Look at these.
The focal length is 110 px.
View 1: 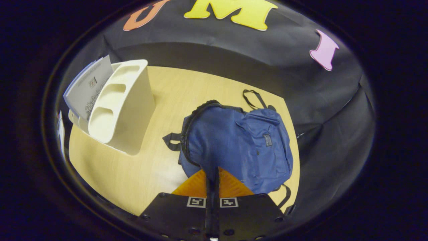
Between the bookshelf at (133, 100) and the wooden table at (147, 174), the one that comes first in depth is the bookshelf.
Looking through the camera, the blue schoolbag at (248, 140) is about 12.5 inches away.
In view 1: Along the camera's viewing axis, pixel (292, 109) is 23.5 inches out.
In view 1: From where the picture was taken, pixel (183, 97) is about 16.2 inches away.
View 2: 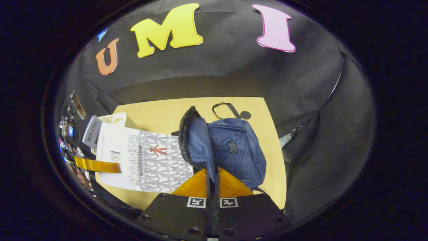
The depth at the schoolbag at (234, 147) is 15.6 inches.
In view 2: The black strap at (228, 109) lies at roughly 23.0 inches from the camera.
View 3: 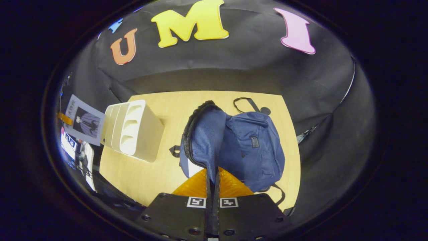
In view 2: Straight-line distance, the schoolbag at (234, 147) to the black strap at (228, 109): 10.9 inches.
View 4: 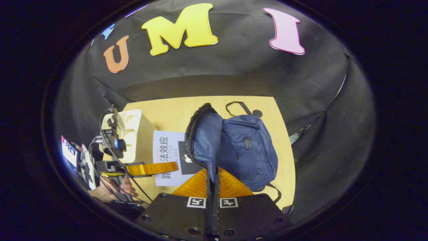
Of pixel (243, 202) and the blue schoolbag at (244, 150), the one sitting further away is the blue schoolbag at (244, 150).
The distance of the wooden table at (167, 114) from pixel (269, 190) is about 27.6 inches.
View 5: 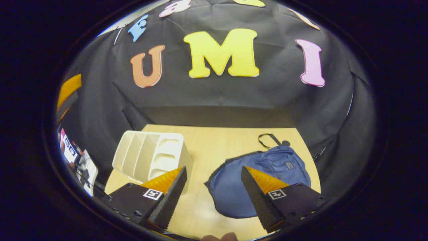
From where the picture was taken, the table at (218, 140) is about 24.3 inches away.
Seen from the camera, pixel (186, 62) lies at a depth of 18.1 inches.
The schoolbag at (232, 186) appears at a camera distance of 13.8 inches.
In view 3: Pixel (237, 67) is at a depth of 16.8 inches.
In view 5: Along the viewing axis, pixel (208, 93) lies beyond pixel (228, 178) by 6.5 inches.
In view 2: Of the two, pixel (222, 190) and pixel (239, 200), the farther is pixel (222, 190).
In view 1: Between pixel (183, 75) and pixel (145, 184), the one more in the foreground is pixel (145, 184).
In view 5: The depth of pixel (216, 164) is 19.5 inches.
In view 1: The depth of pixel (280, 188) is 12.4 inches.
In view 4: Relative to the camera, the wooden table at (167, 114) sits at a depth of 24.2 inches.
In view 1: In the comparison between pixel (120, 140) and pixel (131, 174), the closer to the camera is pixel (120, 140).
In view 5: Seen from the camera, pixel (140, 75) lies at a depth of 21.1 inches.
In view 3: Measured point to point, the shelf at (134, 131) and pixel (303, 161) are 55.4 inches apart.
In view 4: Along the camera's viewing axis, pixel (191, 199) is 2.7 inches out.
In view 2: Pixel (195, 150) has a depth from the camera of 5.6 inches.
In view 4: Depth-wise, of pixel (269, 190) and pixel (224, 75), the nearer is pixel (269, 190).
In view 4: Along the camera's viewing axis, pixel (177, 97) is 26.9 inches out.
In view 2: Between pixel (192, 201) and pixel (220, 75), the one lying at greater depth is pixel (220, 75).
